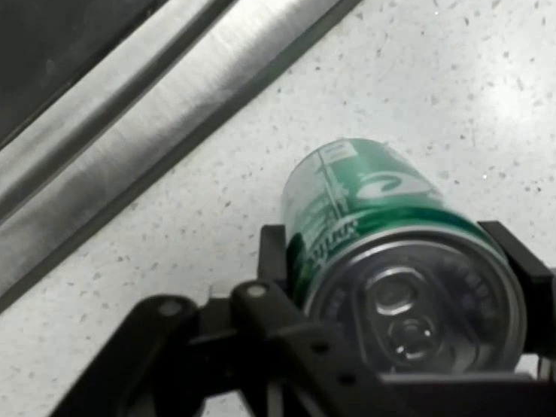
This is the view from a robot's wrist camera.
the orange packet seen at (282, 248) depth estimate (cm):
No orange packet in this image.
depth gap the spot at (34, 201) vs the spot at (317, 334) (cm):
13
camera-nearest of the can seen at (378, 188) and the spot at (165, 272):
can seen at (378, 188)
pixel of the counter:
(548, 125)
